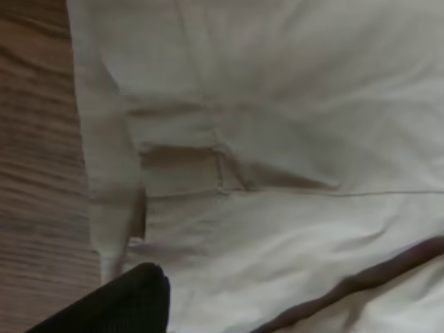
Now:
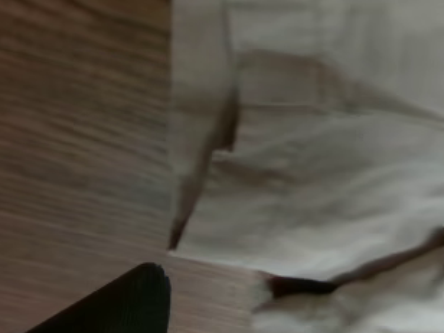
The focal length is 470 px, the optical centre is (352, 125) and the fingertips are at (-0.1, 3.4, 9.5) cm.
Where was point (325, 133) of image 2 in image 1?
[230, 209]
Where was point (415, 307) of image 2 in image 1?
out of view
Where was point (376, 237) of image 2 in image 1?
[290, 292]
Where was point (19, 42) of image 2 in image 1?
out of view
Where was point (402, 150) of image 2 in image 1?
[302, 217]
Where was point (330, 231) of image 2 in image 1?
[247, 293]
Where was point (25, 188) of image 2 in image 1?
out of view
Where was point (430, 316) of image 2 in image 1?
out of view
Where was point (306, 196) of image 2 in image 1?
[221, 266]
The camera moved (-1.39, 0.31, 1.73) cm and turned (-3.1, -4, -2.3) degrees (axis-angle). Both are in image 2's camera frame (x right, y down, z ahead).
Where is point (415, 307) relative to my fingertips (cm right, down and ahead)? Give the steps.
In image 1: out of view, so can't triangulate
Depth by eye ≈ 20.0 cm
Right of the camera = (x − centre x) × depth ÷ focal length = (415 − 352) × 20.0 ÷ 470 = 2.7 cm
Down from the camera = (y − centre y) × depth ÷ focal length = (307 − 125) × 20.0 ÷ 470 = 7.7 cm
Offset = (right, down, depth) − fingertips = (2.7, 7.7, 20.0) − (-0.1, 3.4, 9.5) = (2.8, 4.3, 10.5) cm
Would the fingertips close on that exact spot? no
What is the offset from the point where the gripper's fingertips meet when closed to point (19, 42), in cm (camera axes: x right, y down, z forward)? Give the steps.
In image 1: out of view, so can't triangulate
Depth by eye ≈ 14.2 cm
Right of the camera ≈ -10.2 cm
Down from the camera ≈ -2.6 cm
Offset = (right, down, depth) − fingertips = (-10.2, -2.6, 14.2) − (-0.1, 3.4, 9.5) = (-10.1, -6.0, 4.7) cm
Would the fingertips close on that exact spot? no
